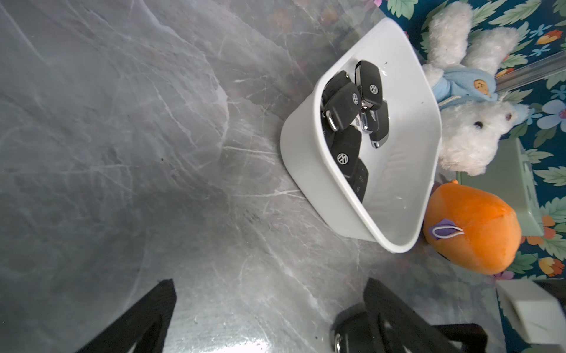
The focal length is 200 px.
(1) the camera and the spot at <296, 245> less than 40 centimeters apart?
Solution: yep
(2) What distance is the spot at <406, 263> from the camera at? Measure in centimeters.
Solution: about 28.8 centimeters
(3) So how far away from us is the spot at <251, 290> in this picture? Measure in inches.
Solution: about 6.2 inches
